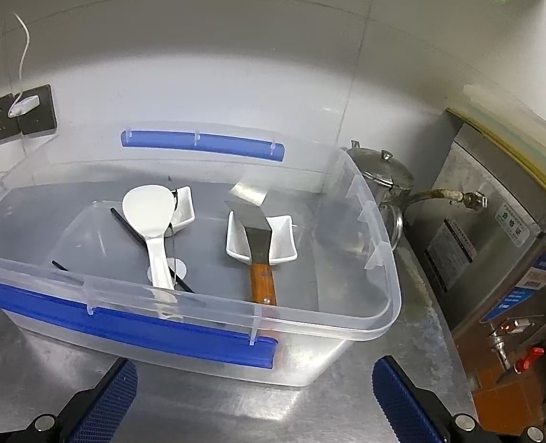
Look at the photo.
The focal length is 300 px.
- Does this frame include the white tiled wall? Answer yes or no.
= Yes
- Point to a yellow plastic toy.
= No yellow plastic toy visible
- Find a white rice paddle. Give the pixel, then the depth in cm.
= (151, 216), 32.5 centimetres
